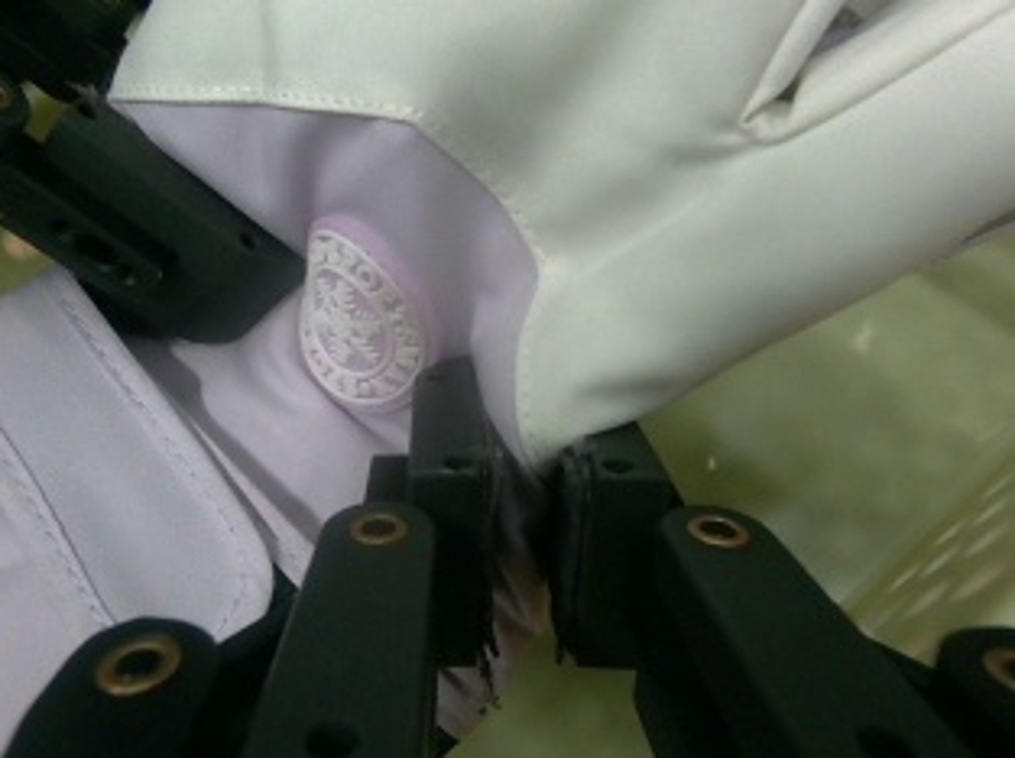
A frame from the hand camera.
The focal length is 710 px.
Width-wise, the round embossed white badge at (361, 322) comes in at 1.9 cm.
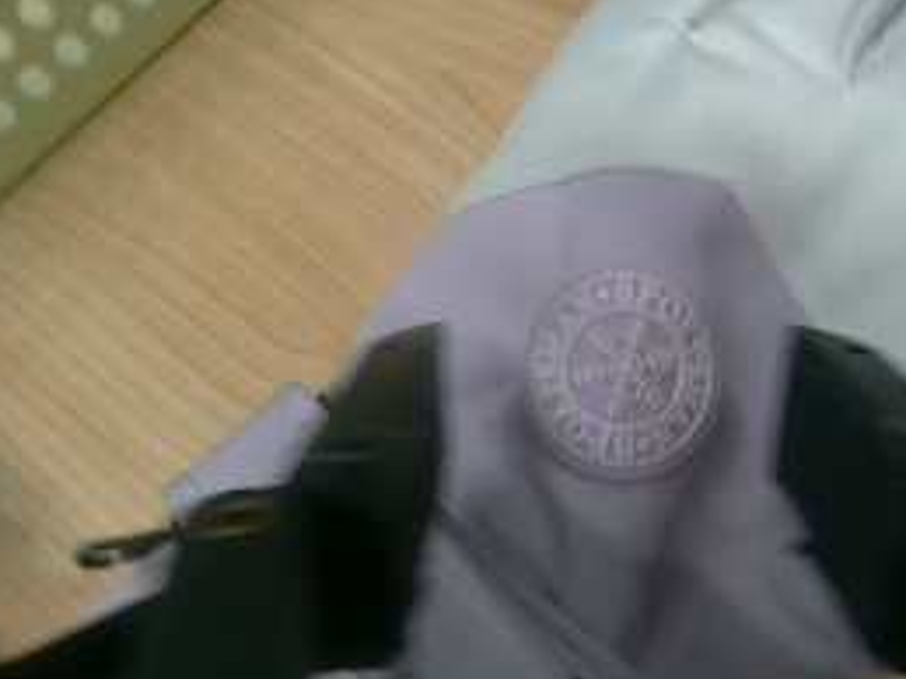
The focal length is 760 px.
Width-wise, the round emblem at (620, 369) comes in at 2.7 cm.
